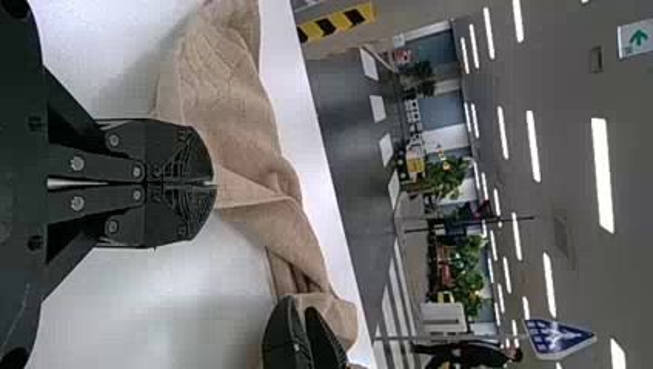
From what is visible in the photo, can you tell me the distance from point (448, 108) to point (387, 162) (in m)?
7.651

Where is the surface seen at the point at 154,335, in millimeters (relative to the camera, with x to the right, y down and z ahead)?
(-128, 114, 246)

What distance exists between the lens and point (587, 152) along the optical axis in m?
3.828

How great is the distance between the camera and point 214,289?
31.1 cm

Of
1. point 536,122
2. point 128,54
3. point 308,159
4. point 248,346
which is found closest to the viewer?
point 128,54

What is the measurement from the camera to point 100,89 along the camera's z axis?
0.246 m

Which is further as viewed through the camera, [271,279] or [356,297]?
[356,297]

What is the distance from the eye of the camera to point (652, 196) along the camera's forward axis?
2805mm

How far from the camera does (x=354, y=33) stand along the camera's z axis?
2.281 m

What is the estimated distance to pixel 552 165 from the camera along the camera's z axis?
506.1cm

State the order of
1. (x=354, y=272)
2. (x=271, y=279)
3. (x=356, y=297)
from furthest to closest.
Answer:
(x=354, y=272), (x=356, y=297), (x=271, y=279)

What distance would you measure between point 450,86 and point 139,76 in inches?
563.51

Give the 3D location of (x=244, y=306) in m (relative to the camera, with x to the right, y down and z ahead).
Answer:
(-0.086, 0.128, 0.345)

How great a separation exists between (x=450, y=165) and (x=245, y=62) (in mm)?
9259

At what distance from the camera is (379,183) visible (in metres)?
5.866

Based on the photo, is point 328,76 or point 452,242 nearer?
point 328,76

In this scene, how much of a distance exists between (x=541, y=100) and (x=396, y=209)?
10.760 feet

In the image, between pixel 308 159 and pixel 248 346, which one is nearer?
pixel 248 346

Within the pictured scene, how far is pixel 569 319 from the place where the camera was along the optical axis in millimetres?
5376

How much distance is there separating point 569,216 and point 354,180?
10.326 feet

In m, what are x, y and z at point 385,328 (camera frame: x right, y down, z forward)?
(0.792, 1.949, 4.453)

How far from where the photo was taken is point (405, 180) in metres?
8.823

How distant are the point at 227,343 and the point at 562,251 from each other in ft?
20.271
